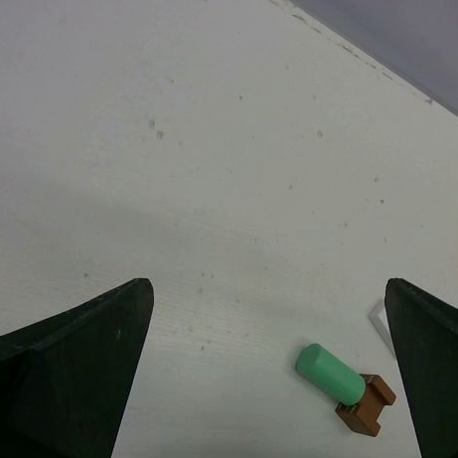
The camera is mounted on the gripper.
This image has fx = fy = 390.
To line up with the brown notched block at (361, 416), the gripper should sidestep right.
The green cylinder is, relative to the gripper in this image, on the right.
